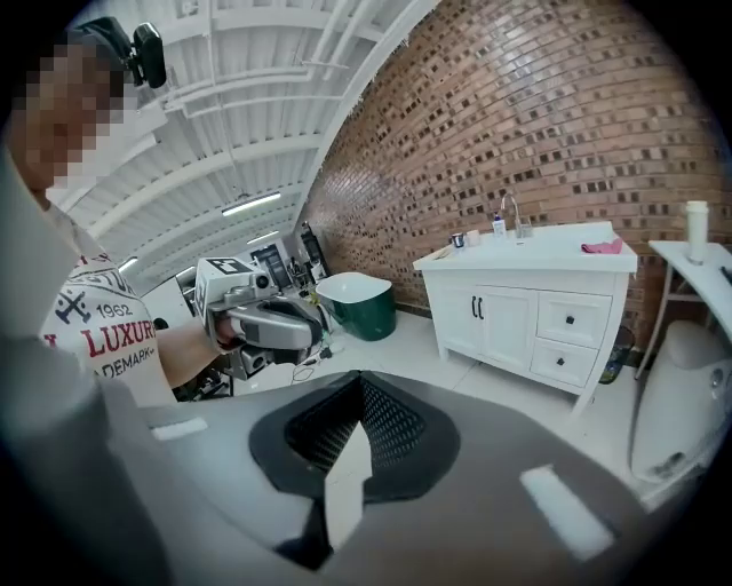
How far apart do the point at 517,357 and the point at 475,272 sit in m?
0.50

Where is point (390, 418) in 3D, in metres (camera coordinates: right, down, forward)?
(0.012, 0.062, 0.073)

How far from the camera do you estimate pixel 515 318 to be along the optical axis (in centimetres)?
66.4

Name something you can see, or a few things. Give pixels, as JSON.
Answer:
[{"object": "cabinet", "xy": [538, 316]}]

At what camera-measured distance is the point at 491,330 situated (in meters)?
0.80

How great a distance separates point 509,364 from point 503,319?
0.912ft

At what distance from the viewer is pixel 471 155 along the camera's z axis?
2.870 feet

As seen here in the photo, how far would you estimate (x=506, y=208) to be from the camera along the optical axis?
0.85 m

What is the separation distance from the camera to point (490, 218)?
0.97m

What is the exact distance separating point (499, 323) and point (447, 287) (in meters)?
0.35

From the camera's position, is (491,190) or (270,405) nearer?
(270,405)

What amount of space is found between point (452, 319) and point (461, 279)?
28.8cm

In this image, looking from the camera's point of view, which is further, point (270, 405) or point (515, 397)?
point (515, 397)

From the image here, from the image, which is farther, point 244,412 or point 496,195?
point 496,195

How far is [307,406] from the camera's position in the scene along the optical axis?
66 millimetres

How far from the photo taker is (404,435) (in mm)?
64

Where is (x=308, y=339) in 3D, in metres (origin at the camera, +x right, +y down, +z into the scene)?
(-0.053, 0.043, 0.149)

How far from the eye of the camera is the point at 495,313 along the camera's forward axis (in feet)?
2.46
